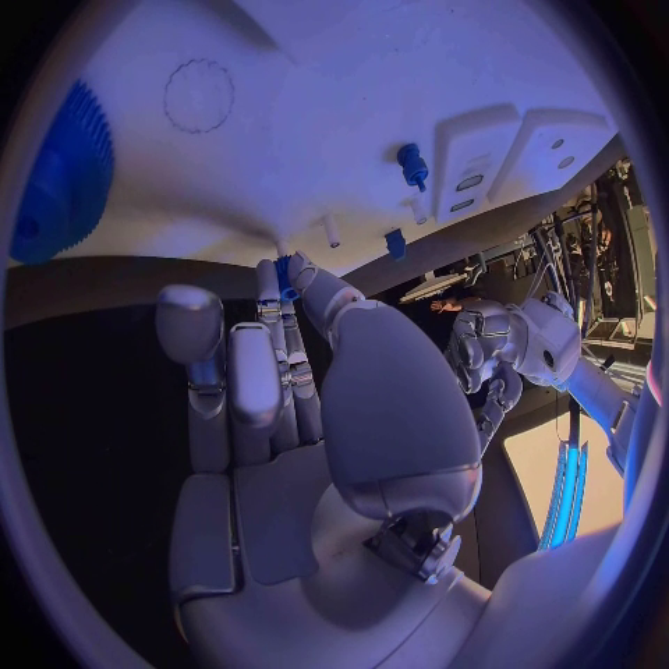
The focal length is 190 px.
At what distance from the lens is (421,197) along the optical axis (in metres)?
0.13

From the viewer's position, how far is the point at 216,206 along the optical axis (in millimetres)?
78

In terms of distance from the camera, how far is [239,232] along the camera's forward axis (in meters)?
0.10

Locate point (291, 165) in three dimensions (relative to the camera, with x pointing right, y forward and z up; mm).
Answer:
(-18, 75, 65)

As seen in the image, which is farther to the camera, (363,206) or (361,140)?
(363,206)

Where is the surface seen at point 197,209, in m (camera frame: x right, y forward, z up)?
(-0.066, 0.072, 0.050)

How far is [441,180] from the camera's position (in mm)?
103

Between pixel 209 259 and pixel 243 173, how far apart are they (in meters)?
0.07

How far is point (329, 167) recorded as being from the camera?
0.08m

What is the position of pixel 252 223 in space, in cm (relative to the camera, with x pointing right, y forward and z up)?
(-4.7, 10.3, 5.5)

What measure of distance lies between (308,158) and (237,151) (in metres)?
0.03

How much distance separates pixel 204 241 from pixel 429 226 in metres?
0.23

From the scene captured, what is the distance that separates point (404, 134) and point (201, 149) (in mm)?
93

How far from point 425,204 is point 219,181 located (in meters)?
0.16

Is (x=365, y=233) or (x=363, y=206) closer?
(x=363, y=206)

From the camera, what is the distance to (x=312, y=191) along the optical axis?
0.10 metres

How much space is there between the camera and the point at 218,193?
0.07 m

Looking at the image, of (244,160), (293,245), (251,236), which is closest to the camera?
(244,160)

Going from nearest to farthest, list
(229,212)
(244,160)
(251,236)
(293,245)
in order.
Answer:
(244,160), (229,212), (251,236), (293,245)

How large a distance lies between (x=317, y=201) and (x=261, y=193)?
3.7cm

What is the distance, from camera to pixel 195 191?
63mm

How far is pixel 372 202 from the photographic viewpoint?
0.13 m

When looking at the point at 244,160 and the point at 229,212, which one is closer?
the point at 244,160
